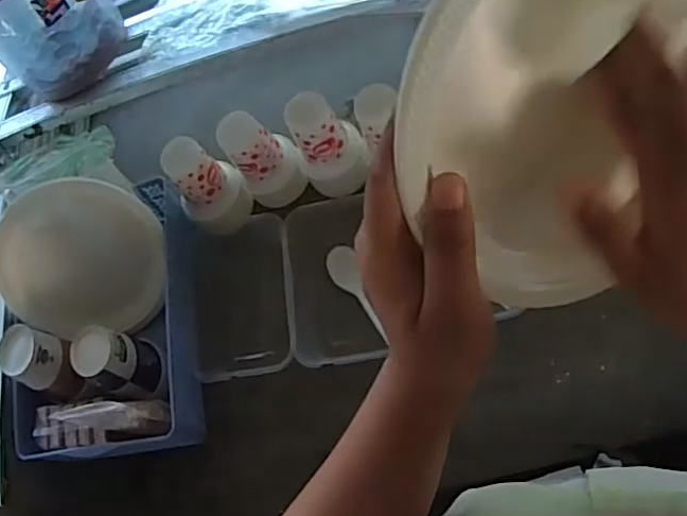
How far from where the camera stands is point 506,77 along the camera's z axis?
269 mm

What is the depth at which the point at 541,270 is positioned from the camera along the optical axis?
295 millimetres

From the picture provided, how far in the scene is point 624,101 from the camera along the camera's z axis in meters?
0.259

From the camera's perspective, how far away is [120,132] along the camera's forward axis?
867 mm

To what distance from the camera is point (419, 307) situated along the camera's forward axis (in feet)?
0.885

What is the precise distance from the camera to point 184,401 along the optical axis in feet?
2.056

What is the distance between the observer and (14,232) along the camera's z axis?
0.697 m

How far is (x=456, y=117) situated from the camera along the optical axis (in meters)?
0.271
